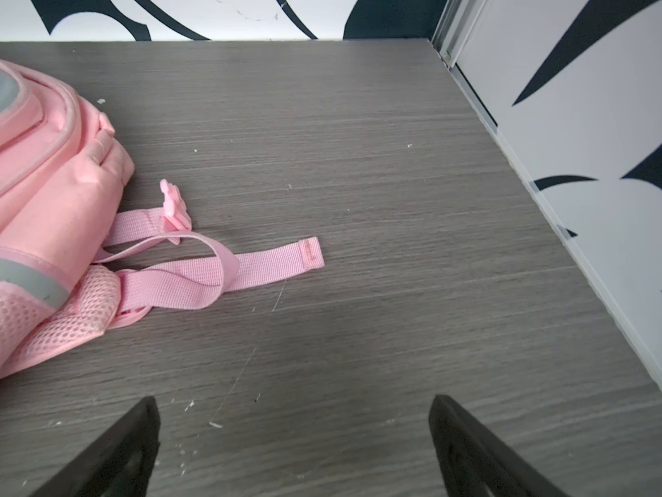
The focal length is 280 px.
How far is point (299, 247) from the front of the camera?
0.200 m

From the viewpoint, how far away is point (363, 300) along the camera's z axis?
0.197 meters

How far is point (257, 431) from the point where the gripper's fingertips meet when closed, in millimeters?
75

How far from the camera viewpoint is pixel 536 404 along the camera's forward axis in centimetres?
18.6

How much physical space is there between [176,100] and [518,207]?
340 mm

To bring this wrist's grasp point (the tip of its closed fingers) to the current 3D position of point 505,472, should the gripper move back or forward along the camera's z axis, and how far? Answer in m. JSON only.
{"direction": "back", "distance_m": 0.022}

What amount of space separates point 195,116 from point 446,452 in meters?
0.299

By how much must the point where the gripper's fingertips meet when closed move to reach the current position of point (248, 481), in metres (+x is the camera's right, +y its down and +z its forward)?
(-0.030, 0.061, 0.045)

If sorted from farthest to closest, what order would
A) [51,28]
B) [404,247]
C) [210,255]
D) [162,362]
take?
[51,28] > [404,247] > [210,255] > [162,362]

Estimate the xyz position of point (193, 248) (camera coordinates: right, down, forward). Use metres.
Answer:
(-0.100, 0.000, 0.192)

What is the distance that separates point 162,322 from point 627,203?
0.395 meters

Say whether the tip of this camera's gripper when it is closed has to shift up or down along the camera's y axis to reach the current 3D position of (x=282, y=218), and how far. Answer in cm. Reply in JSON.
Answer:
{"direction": "up", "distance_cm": 7.3}

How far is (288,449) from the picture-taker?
14.8cm

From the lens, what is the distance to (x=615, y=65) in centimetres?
28.1

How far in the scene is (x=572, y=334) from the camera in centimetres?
21.7

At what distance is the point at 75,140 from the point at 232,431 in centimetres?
19.5

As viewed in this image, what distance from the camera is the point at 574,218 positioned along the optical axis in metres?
0.314

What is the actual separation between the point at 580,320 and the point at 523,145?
212mm

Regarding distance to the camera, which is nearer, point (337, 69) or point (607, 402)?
point (607, 402)

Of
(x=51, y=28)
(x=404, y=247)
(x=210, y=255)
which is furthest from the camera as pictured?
(x=51, y=28)

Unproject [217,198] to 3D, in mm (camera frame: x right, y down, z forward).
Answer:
(-93, -38, 216)

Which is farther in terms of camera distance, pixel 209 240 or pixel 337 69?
pixel 337 69

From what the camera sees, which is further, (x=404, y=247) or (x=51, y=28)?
(x=51, y=28)

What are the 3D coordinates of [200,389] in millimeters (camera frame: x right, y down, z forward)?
(-75, 76, 152)

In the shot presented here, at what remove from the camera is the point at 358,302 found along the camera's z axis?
19.6cm

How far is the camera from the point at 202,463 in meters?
0.137

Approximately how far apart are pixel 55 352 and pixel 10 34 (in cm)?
41.6
